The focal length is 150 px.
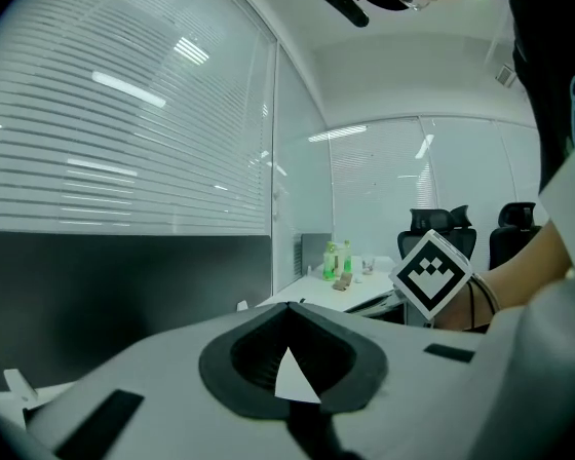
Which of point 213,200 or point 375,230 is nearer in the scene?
point 213,200

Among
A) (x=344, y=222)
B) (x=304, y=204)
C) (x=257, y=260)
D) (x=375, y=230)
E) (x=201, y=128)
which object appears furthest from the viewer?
(x=344, y=222)

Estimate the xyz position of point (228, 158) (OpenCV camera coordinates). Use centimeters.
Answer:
(-18.2, -22.1, 43.6)

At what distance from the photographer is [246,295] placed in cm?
45.0

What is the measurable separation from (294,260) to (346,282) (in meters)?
0.290

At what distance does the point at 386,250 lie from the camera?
1.515 meters

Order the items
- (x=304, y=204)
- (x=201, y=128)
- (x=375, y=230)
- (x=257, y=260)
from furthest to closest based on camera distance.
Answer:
1. (x=375, y=230)
2. (x=304, y=204)
3. (x=257, y=260)
4. (x=201, y=128)

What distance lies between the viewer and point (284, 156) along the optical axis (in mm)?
742

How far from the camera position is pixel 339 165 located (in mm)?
1761

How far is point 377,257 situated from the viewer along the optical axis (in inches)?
59.36

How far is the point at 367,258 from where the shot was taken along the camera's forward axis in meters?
0.898

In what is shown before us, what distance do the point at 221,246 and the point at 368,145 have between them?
6.467 feet

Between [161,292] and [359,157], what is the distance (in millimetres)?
2040

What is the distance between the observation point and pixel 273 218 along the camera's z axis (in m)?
0.641

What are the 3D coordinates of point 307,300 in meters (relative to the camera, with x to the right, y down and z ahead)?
(0.079, 0.275, 0.573)

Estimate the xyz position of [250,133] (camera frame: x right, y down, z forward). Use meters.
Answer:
(-0.141, -0.364, 0.520)

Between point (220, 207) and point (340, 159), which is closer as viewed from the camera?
point (220, 207)

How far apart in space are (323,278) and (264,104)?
933 mm

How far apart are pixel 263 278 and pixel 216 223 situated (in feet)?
0.834

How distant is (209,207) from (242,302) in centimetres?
28.8

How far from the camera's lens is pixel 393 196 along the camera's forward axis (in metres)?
1.482

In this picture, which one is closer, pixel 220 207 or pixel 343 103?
pixel 220 207

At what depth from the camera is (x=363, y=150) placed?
1.620m
